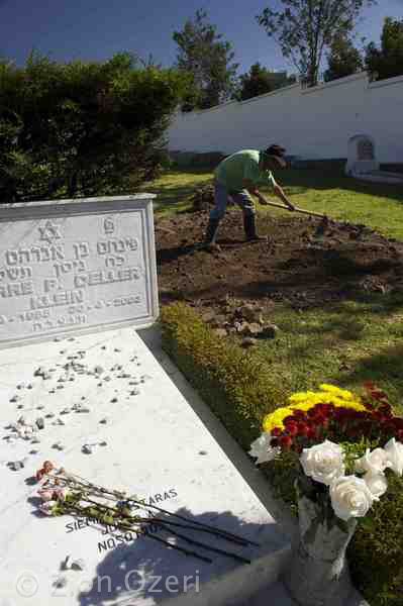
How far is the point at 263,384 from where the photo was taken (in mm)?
3123

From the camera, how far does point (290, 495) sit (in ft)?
8.01

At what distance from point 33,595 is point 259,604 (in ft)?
3.32

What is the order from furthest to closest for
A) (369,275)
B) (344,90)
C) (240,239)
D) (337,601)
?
(344,90) > (240,239) > (369,275) > (337,601)

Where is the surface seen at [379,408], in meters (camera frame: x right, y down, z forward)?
(0.80, 0.47, 2.06)

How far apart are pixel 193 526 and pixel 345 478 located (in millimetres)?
1031

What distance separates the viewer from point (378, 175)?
48.2 feet

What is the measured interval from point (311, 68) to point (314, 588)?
37.2 m

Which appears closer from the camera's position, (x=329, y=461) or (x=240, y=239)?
(x=329, y=461)

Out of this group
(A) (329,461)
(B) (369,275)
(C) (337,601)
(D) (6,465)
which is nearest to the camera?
(A) (329,461)

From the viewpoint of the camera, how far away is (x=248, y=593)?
2137mm

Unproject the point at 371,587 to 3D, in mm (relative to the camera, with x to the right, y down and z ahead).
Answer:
(764, 1281, 2064)

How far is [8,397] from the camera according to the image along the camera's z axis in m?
3.62

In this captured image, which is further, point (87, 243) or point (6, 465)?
point (87, 243)

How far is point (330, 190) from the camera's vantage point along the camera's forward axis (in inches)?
518

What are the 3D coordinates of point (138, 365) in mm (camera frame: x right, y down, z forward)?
(-560, 555, 4098)

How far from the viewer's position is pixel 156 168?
544 cm

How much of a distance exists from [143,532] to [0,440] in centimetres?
135

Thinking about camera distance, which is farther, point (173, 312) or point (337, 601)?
point (173, 312)

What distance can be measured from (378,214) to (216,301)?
5.73m

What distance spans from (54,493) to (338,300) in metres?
3.83

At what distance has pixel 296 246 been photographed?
727cm

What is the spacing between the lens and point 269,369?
3.91m
